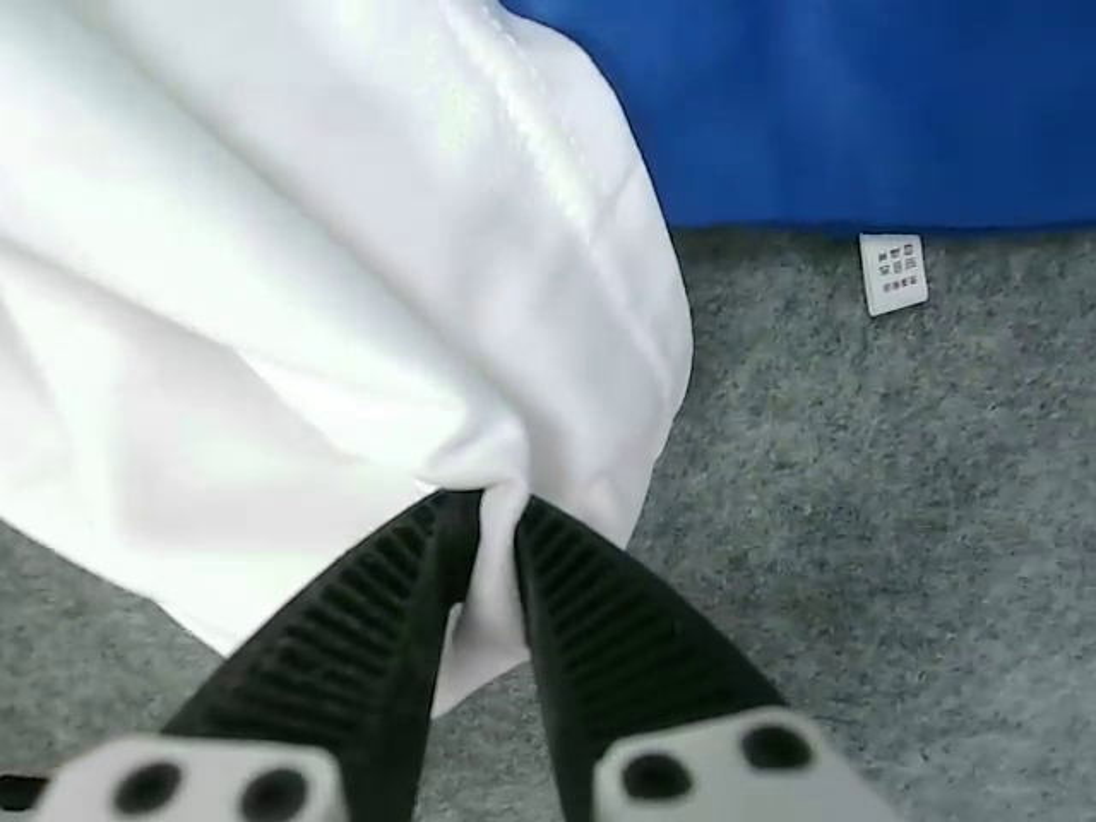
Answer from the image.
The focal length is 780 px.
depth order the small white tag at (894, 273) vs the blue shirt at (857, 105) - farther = small white tag
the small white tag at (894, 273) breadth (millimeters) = 13
